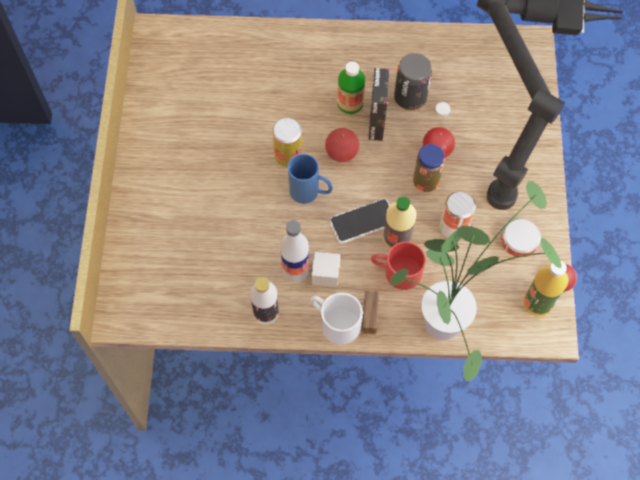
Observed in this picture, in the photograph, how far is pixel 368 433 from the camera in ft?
9.417

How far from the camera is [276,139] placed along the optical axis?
7.370ft

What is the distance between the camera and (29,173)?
3.219 metres

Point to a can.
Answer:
[457,212]

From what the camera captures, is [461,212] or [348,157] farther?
[348,157]

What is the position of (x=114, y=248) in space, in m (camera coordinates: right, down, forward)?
(-0.469, 0.019, 2.261)

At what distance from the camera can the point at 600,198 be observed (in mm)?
3188

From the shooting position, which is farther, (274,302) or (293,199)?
(293,199)

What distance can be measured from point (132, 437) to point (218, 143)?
98.6cm

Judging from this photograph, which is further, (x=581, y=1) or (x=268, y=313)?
(x=581, y=1)

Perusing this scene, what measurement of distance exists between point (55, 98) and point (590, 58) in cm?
183.1

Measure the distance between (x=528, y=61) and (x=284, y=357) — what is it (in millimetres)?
1240

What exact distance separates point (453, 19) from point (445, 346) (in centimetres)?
166.4

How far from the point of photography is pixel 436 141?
2.301 m

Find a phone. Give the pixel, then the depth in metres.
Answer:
(360, 221), 2.282 metres

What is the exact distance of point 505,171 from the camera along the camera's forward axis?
7.158 feet

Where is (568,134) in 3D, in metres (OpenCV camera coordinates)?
(0.825, -0.350, 3.285)

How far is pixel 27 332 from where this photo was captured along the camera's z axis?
2.994 metres

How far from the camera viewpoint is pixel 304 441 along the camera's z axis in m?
2.860
